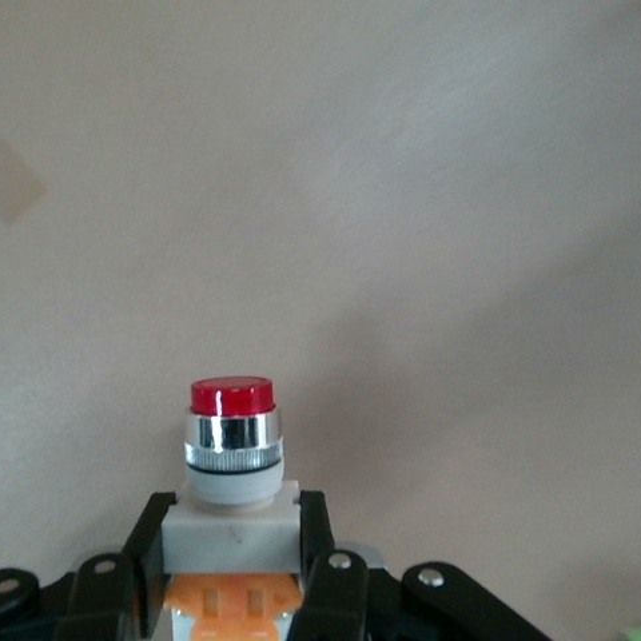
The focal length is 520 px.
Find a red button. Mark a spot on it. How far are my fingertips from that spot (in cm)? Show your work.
Where the fingertips would meet: at (237, 522), depth ≈ 16.4 cm
Red button: at (229, 394), depth ≈ 14.4 cm
Ahead = object depth − fingertip depth = 14.4 − 16.4 = -2.0 cm
Right of the fingertips ≈ -0.1 cm
Down from the fingertips ≈ -4.3 cm
Distance = √(ahead² + right² + down²) = √((-2.0)² + (-0.1)² + (-4.3)²) = 4.7 cm
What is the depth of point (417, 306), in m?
0.214
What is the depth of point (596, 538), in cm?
21.8
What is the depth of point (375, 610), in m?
0.106
